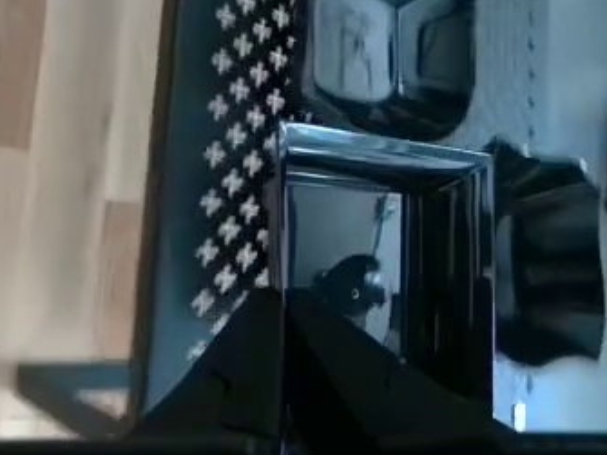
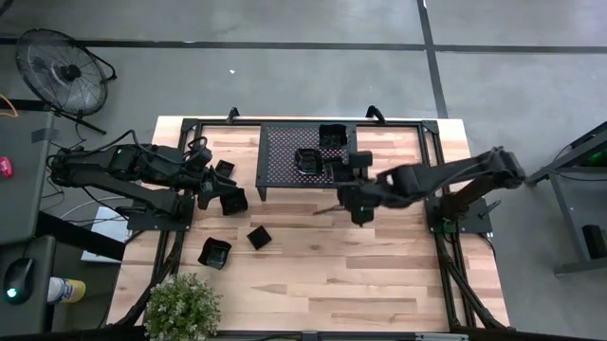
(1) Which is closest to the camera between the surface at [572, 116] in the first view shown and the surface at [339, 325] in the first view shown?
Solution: The surface at [339, 325] in the first view shown.
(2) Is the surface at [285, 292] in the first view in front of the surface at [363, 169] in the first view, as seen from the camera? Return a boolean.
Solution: True
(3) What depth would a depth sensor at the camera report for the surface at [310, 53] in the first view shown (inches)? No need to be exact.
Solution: About 8 inches.
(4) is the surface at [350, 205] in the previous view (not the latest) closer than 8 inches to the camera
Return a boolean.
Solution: True
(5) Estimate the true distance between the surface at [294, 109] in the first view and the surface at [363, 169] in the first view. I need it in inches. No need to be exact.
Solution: About 4 inches.
